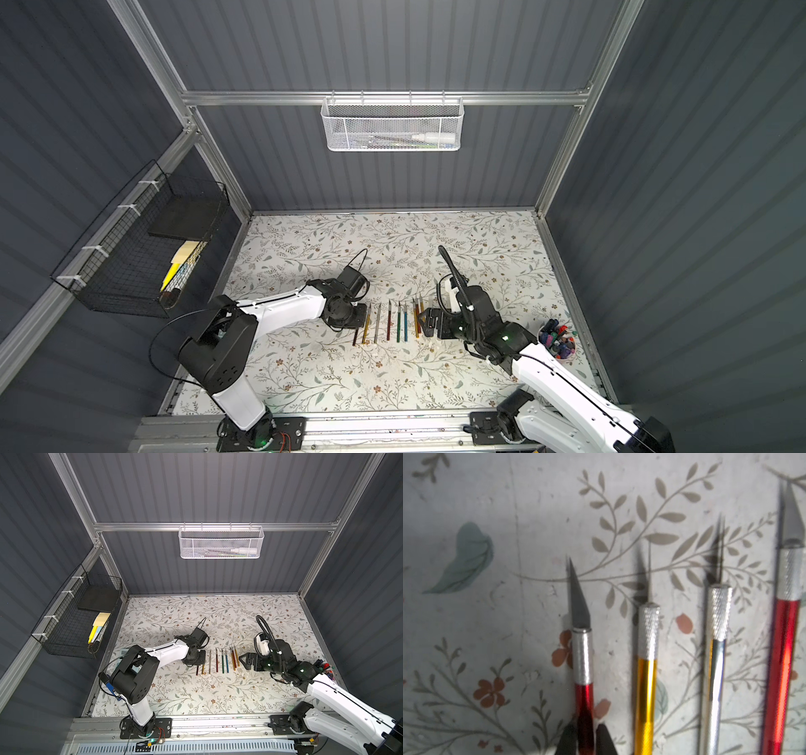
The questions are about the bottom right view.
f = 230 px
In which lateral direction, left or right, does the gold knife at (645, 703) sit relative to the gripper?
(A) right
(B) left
A
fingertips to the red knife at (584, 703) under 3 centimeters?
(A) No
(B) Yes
B
